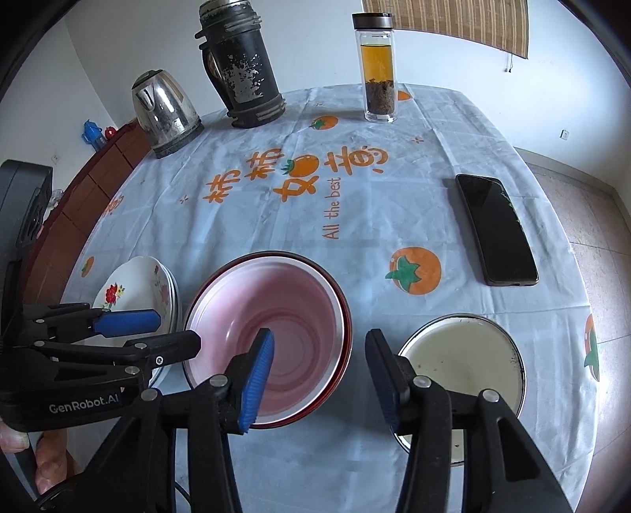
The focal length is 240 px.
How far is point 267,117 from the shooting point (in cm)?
43.9

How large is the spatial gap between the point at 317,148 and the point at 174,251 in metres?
0.269

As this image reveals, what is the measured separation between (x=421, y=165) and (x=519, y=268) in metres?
0.193

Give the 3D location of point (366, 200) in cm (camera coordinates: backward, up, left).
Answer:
(-27.7, 8.5, -5.8)

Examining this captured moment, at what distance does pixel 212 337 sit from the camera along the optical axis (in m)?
0.178

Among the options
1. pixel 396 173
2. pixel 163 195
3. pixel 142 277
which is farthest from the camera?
pixel 163 195

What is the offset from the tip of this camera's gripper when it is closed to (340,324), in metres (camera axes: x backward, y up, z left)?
(-0.015, 0.004, -0.013)

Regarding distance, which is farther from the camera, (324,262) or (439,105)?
(439,105)

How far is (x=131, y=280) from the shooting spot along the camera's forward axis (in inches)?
9.63

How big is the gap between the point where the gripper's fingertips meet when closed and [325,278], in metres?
0.047

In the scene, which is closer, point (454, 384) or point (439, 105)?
point (454, 384)

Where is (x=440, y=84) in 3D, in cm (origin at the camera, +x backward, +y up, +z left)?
(-115.6, 131.3, -86.2)

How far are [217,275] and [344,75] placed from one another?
1753mm

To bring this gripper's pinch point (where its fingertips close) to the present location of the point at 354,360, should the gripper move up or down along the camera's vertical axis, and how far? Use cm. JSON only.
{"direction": "down", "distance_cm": 3.7}

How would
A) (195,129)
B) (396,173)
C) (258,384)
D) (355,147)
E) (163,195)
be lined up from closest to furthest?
(258,384)
(396,173)
(355,147)
(163,195)
(195,129)

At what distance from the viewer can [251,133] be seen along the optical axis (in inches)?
17.11

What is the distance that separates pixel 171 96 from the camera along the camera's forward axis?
40.6 centimetres

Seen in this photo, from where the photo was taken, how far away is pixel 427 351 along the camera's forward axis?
172 mm

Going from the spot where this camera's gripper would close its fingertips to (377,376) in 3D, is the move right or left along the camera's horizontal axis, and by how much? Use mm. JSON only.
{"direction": "right", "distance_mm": 25}

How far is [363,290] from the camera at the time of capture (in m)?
0.221

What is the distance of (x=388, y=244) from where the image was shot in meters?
0.241

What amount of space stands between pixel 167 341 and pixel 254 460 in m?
0.133

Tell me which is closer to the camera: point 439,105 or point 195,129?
point 439,105

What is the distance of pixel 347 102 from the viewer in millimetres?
447

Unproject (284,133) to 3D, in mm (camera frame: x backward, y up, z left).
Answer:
(-406, 264, 64)

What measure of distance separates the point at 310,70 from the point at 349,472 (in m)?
1.910

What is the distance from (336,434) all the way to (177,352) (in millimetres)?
135
